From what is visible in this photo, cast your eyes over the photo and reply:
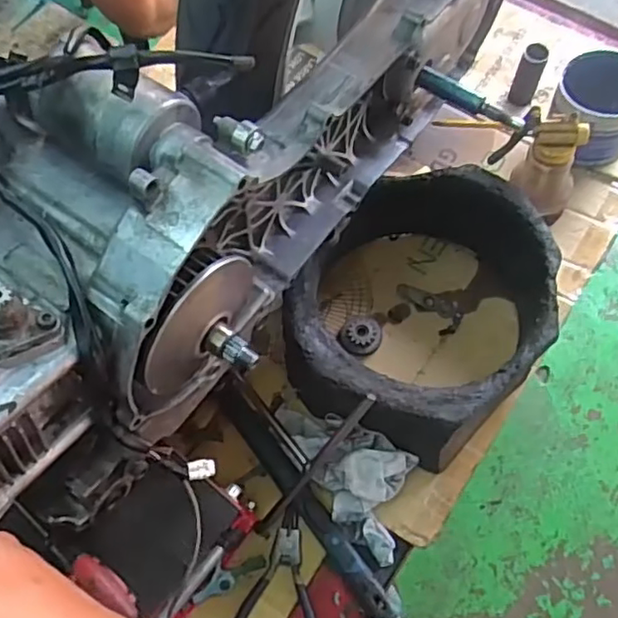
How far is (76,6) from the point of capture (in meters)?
1.938

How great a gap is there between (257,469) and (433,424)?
201mm

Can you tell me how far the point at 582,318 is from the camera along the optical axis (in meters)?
1.424

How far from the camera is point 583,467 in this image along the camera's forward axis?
1300mm

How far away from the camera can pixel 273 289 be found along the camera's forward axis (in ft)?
1.660

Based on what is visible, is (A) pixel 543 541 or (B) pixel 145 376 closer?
(B) pixel 145 376

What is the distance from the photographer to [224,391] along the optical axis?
2.171 ft

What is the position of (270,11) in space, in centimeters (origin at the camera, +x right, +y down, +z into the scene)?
(-2.4, -18.5, 39.5)

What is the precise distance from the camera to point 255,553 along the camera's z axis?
612 mm

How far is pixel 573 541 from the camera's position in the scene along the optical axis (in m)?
1.240

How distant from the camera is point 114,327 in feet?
1.157

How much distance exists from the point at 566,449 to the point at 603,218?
71.0 centimetres

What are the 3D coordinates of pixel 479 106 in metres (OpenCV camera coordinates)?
(0.137, -0.163, 0.511)

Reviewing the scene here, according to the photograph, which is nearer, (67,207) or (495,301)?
(67,207)

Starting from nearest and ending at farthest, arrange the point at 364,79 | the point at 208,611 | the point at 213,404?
1. the point at 364,79
2. the point at 208,611
3. the point at 213,404

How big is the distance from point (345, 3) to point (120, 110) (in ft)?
0.883

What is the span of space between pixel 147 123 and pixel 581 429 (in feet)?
4.037

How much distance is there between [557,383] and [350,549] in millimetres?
934

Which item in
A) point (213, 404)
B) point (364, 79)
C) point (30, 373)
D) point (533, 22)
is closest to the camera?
point (30, 373)

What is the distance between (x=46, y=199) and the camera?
1.245 ft

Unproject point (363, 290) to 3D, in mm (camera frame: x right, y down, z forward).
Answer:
(62, -21, 729)

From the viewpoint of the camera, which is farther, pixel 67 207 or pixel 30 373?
pixel 67 207

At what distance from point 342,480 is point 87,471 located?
9.57 inches
